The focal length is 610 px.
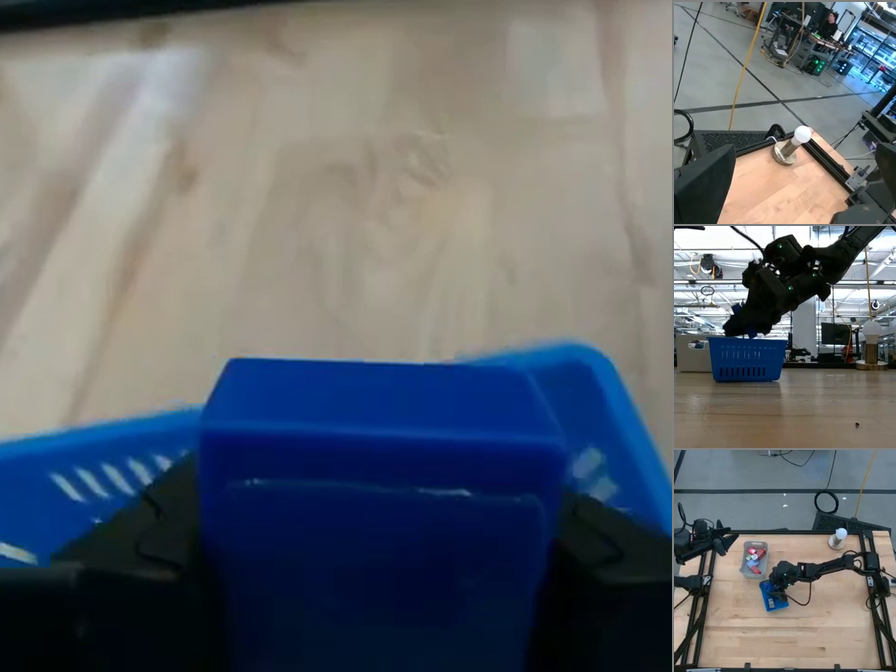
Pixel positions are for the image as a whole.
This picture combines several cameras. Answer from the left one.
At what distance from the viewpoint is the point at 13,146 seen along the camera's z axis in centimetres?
31.7

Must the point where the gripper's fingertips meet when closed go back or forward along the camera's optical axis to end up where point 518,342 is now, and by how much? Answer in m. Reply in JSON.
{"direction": "forward", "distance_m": 0.095}

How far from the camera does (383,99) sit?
0.292 metres

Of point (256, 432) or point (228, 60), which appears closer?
point (256, 432)

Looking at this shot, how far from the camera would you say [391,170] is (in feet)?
0.858

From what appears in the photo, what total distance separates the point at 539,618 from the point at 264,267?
18.9 cm

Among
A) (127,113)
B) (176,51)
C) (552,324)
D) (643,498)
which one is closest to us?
(643,498)

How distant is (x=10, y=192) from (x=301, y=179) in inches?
6.07

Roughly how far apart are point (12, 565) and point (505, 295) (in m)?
0.173

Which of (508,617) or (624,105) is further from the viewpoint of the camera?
(624,105)

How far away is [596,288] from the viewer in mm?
213

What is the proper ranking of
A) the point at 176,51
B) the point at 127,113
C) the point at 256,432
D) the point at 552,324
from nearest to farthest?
the point at 256,432
the point at 552,324
the point at 127,113
the point at 176,51

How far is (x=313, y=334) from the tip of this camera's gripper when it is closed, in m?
0.110

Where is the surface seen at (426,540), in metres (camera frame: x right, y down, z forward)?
(0.009, 0.021, 0.062)

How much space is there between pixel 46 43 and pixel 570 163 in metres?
0.339

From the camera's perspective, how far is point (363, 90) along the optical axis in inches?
11.73

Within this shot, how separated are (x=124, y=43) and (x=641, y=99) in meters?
0.290

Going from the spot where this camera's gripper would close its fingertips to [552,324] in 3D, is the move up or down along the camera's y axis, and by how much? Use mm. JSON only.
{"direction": "up", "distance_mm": 23}

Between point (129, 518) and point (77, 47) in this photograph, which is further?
point (77, 47)

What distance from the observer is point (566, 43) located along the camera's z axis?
0.970ft

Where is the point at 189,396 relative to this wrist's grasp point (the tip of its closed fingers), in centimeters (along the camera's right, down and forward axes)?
(-5.1, 0.2, 9.8)

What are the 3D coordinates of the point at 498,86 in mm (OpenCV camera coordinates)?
(74, -115, 284)

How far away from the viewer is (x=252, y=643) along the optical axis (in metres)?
0.067

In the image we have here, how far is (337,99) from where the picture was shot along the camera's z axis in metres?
0.297

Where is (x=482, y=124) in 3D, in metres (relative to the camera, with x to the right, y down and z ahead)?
(0.064, -0.093, 0.271)

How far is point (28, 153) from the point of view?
1.018ft
